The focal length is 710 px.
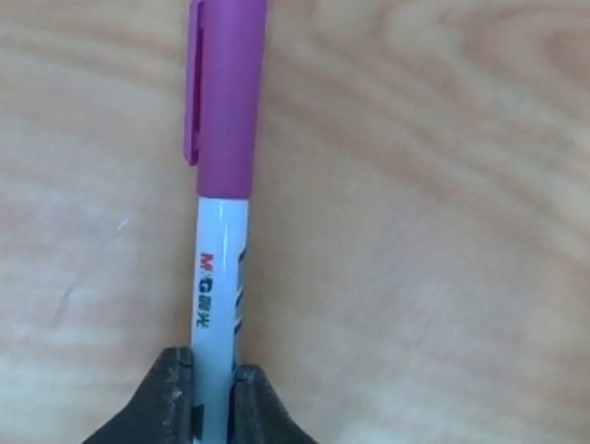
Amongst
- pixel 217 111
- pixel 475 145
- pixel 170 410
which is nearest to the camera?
pixel 170 410

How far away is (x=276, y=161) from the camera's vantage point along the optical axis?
149mm

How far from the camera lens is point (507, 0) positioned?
153 millimetres

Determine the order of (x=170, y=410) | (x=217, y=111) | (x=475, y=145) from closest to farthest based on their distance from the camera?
(x=170, y=410) → (x=217, y=111) → (x=475, y=145)

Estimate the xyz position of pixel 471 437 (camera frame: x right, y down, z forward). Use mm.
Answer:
(39, 48, 158)

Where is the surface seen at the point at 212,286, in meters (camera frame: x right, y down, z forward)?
(-0.016, 0.012, 0.135)

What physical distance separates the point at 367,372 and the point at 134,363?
51 millimetres

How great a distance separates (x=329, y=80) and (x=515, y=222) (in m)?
0.050

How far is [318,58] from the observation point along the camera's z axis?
0.488ft

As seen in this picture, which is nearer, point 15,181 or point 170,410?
point 170,410

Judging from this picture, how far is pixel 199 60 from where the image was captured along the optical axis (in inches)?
5.37

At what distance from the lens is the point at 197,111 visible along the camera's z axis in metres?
0.137

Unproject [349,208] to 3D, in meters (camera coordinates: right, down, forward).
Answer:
(0.011, -0.003, 0.152)

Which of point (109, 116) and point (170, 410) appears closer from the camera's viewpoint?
point (170, 410)

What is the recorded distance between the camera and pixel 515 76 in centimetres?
15.4

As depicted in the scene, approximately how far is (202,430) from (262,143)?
6.0cm

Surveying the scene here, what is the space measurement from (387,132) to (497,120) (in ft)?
0.076

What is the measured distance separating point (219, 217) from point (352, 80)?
1.63 inches

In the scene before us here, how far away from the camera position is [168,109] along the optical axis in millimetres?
146

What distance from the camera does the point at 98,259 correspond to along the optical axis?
0.146 metres

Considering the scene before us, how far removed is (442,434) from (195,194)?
0.076m

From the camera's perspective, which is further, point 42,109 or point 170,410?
point 42,109

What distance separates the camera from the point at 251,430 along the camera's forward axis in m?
0.102
